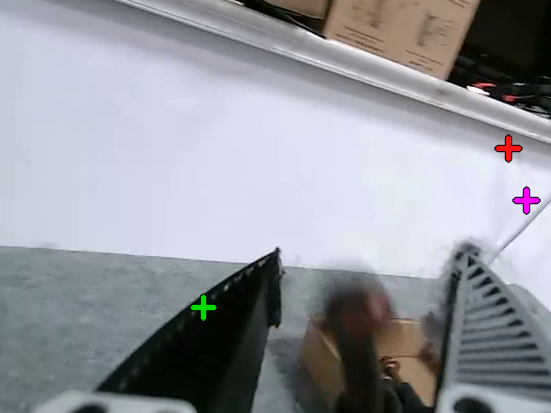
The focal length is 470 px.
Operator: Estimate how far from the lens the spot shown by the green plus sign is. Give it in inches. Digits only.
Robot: 4.4
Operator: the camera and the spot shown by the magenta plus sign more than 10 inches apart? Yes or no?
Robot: yes
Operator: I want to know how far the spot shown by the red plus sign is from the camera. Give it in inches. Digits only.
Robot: 25.4
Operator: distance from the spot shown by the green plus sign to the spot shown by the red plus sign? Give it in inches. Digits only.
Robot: 25.4
